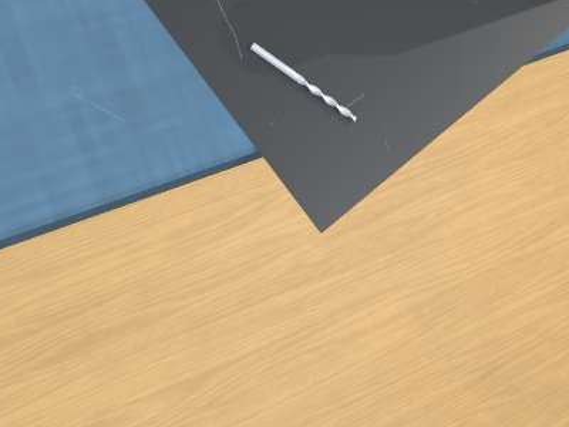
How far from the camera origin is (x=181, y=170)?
27.5 cm

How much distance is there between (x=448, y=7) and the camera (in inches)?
12.78

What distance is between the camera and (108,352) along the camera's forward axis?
1.105 meters

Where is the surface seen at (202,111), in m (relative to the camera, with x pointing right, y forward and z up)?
(-0.034, 0.281, 0.042)

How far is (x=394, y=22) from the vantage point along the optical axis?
0.314 m

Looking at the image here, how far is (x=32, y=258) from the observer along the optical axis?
3.581ft

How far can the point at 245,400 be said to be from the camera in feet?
3.800

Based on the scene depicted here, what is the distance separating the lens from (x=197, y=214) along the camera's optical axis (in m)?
1.181

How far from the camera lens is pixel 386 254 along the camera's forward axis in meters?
1.274

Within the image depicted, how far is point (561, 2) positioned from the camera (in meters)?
0.345
